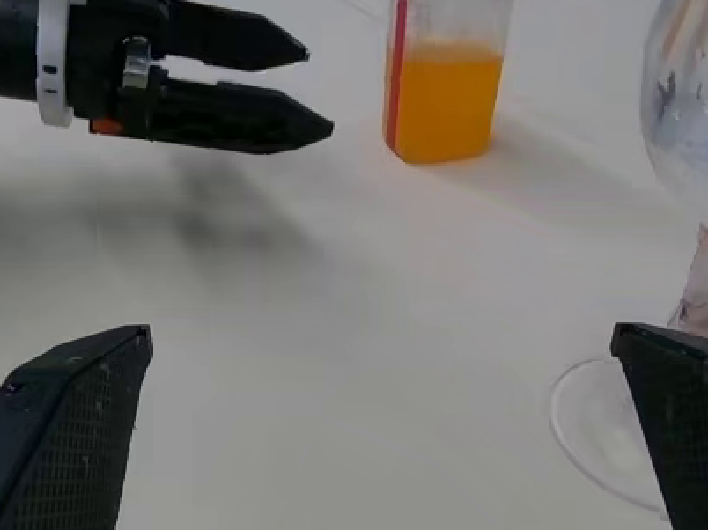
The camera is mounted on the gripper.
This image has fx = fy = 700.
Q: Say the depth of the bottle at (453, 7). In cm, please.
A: It's about 33.7 cm away.
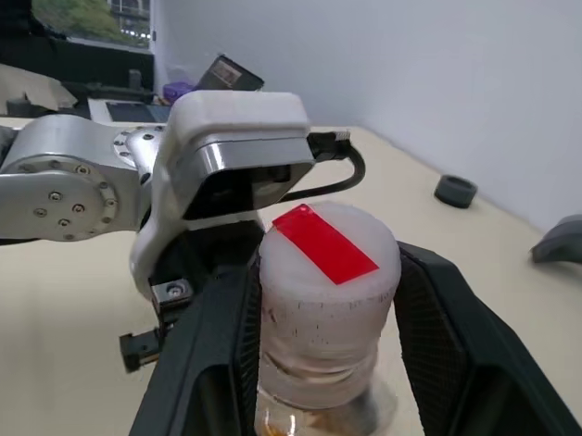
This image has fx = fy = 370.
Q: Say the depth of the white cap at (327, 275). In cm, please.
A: It's about 8.1 cm away.
